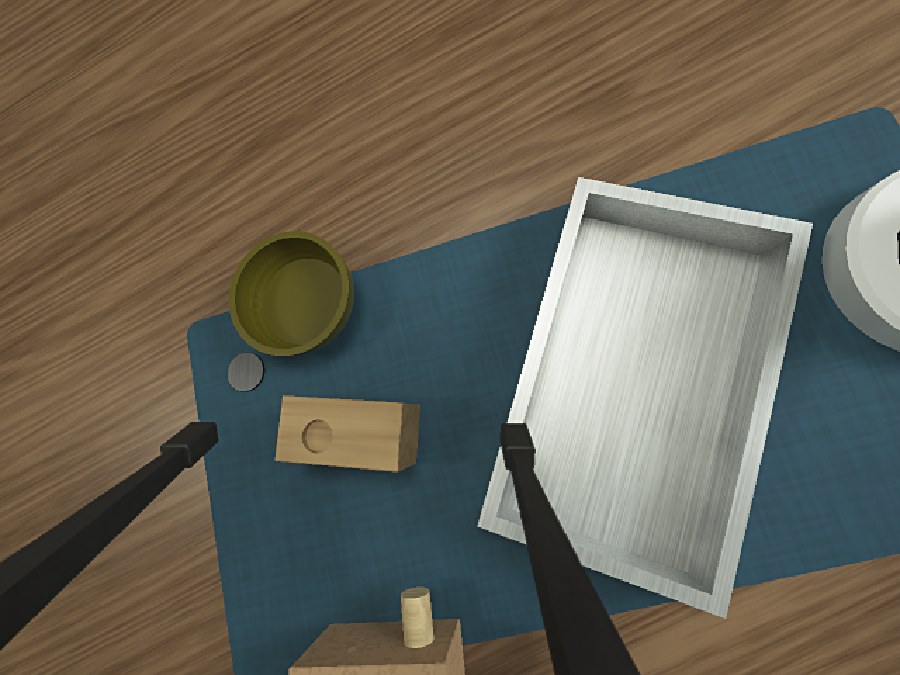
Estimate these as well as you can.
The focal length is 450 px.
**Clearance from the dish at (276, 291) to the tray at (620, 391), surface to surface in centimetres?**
approx. 9.6 centimetres

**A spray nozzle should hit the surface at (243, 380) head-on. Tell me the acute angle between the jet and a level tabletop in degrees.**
approx. 90°

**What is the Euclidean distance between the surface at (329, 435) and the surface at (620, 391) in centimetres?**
approx. 14.5 centimetres

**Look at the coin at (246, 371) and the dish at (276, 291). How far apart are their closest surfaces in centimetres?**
approx. 1.4 centimetres

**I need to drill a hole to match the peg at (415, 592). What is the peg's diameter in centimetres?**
approx. 1.3 centimetres

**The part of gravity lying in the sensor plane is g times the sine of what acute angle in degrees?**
approx. 13°

